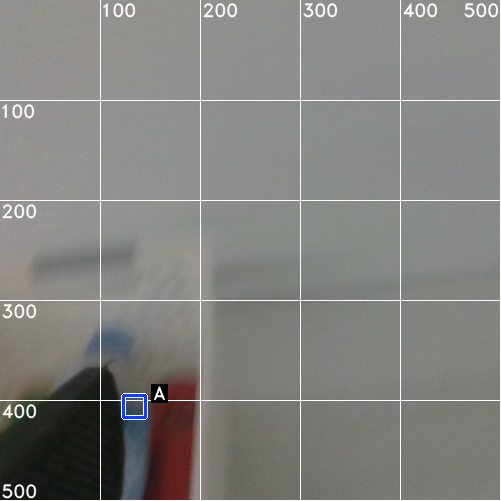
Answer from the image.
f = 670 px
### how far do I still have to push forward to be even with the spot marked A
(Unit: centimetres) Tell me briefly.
Something like 29.2 cm.

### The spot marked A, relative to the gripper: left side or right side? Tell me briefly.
The spot marked A? left.

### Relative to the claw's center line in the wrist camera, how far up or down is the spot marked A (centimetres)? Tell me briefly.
That's 21.1 cm down, gripper frame.

